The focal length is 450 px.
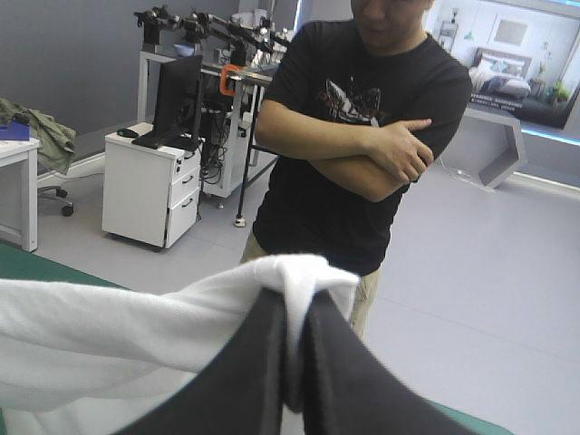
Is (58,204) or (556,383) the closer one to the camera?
(556,383)

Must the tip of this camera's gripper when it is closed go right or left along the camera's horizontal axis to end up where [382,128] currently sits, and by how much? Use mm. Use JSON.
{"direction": "right", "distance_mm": 189}

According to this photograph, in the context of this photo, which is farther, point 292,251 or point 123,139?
point 123,139

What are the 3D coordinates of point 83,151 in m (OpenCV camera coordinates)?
(-1.579, -0.344, 3.468)

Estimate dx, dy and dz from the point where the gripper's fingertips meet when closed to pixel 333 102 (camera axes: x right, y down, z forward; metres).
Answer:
(0.095, -0.239, 0.866)

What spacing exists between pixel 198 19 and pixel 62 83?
105.4 centimetres

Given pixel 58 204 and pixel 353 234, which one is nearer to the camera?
pixel 353 234

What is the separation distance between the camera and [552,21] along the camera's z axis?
3718mm

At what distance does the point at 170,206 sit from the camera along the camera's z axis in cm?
250.0

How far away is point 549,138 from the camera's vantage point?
4.028 metres

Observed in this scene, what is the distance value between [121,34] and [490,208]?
11.155 ft

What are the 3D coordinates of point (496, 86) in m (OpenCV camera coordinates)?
(1.817, -0.966, 3.965)

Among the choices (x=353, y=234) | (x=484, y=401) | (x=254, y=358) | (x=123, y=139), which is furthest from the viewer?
(x=123, y=139)

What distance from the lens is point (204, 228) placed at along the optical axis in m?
2.984

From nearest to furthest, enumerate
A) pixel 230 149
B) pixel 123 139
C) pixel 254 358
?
1. pixel 254 358
2. pixel 123 139
3. pixel 230 149

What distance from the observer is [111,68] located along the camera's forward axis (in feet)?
11.781

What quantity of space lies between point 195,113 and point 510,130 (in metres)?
2.739

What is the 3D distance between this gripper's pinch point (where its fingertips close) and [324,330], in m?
0.032

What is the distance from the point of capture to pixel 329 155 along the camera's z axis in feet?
3.044

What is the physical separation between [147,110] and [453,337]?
8.362ft

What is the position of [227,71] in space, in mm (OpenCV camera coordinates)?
(-385, -777, 2778)

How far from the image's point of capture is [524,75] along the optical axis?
12.733ft

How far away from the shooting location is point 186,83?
2.490m

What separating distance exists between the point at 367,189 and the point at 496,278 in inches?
89.23

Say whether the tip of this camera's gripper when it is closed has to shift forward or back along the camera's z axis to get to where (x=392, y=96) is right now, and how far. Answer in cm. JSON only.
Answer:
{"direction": "forward", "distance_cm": 82.4}

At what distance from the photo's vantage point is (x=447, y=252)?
3036 mm

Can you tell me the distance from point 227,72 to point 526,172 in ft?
9.740
